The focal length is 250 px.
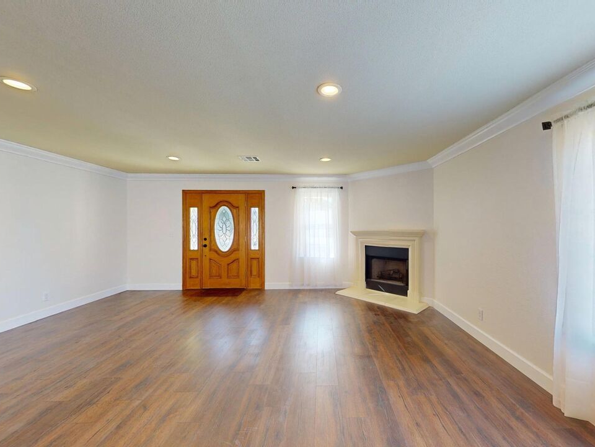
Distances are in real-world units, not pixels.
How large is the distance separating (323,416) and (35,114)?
3650 mm

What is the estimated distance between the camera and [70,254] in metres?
4.56

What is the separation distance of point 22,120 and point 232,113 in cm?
217

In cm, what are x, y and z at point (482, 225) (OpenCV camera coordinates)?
(212, 3, 261)

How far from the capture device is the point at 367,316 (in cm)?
355

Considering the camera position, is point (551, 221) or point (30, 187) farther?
point (30, 187)

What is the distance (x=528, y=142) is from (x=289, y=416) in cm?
293

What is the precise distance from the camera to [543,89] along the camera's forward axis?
1.72 meters

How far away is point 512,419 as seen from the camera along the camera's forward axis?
1.53 metres

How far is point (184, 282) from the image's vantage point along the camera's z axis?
5626mm

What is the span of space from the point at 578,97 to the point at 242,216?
5147mm

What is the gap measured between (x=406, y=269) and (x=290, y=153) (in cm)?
284

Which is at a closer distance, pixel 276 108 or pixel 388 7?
pixel 388 7

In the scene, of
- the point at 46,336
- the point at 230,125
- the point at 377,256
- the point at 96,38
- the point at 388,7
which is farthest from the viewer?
the point at 377,256

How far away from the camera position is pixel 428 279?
13.0 ft

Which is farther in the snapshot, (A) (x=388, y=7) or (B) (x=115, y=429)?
(B) (x=115, y=429)

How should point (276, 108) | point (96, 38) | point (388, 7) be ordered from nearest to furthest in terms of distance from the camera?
point (388, 7) < point (96, 38) < point (276, 108)

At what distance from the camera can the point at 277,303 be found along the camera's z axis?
4.45 meters

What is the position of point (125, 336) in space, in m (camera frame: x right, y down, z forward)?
(-1.99, 1.35, 3.29)

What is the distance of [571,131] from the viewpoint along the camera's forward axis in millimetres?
1534

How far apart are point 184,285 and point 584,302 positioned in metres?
5.98

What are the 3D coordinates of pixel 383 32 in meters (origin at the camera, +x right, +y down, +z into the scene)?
(0.48, -1.03, 1.31)

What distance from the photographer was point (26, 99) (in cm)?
240
